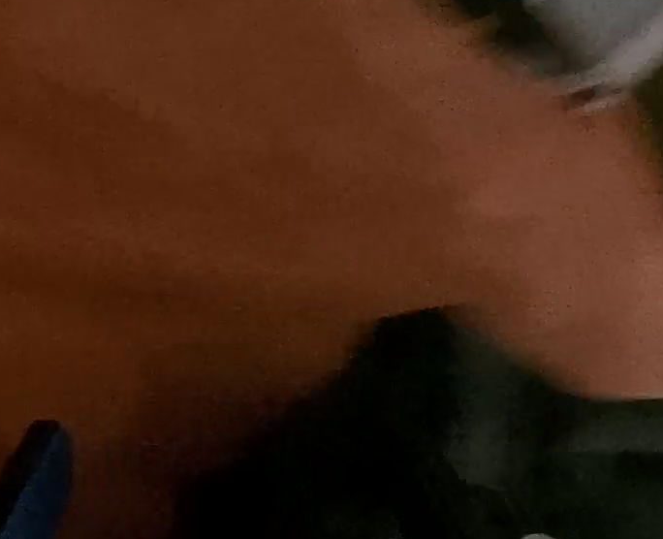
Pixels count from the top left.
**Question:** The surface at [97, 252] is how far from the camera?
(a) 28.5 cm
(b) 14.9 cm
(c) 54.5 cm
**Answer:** (b)

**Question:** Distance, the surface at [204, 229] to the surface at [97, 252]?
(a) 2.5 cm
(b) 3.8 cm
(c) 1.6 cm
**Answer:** (b)

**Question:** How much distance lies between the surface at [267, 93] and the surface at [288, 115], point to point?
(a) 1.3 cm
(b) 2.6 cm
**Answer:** (a)

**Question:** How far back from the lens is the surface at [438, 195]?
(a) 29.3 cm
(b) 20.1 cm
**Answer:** (a)

